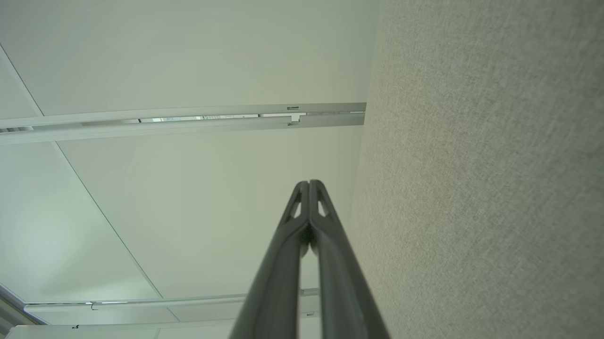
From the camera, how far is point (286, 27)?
47.5 centimetres
